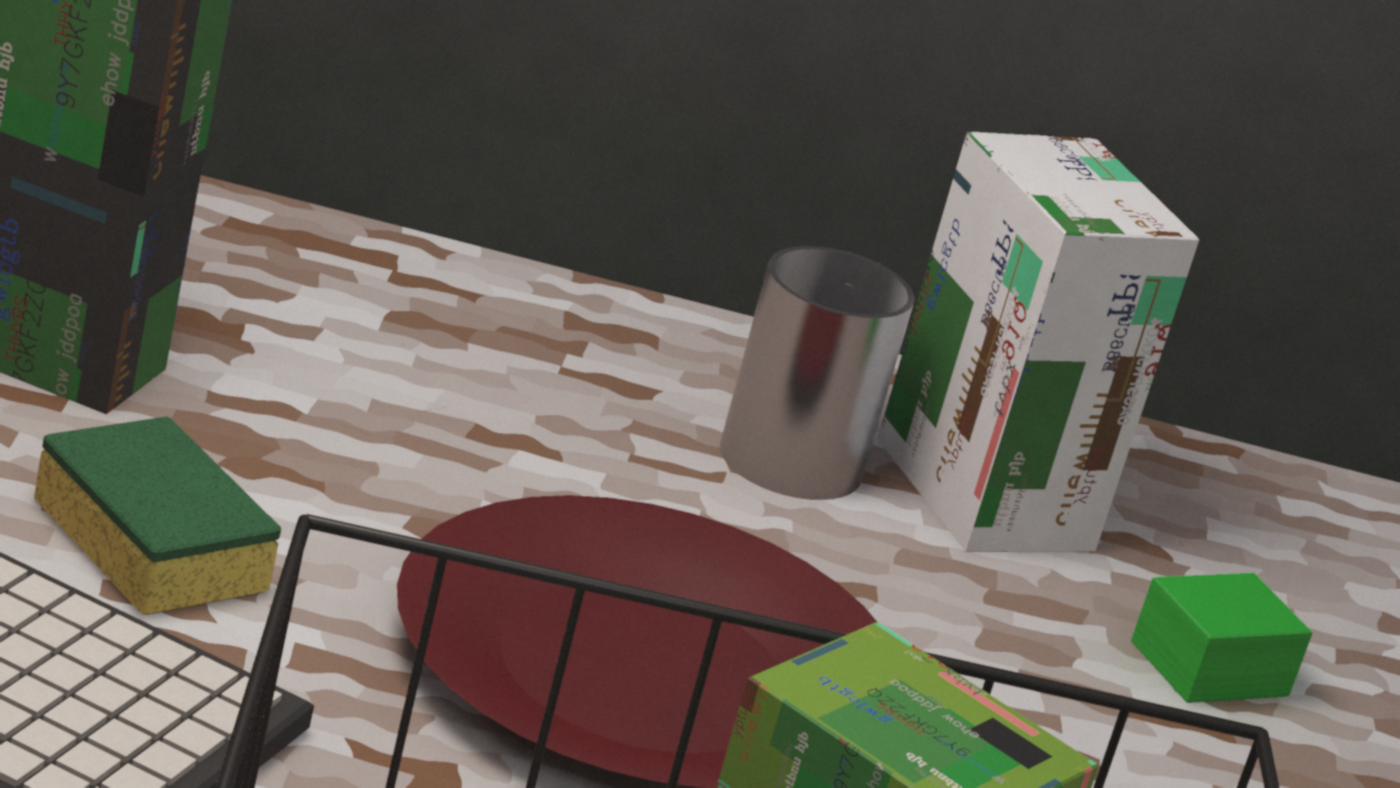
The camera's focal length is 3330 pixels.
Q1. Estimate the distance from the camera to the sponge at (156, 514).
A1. Approximately 1.28 m.

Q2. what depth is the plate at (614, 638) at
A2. Roughly 1.33 m.

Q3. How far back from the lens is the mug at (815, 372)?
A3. Depth: 1.45 m.

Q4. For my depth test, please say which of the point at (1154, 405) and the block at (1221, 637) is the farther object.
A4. The point at (1154, 405) is farther.

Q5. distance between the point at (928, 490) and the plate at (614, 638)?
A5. Around 0.23 m.

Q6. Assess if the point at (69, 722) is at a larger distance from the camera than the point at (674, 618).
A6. No

